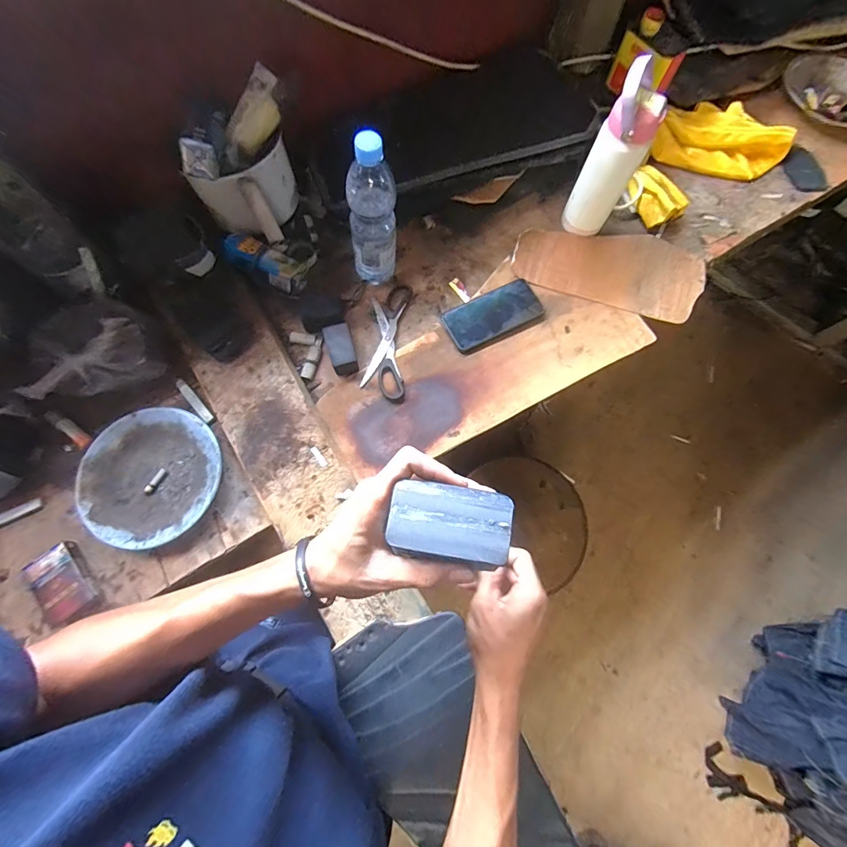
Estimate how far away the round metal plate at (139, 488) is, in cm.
57.7
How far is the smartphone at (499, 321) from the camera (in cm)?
67.4
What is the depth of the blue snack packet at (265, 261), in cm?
65.4
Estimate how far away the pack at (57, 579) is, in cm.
53.5
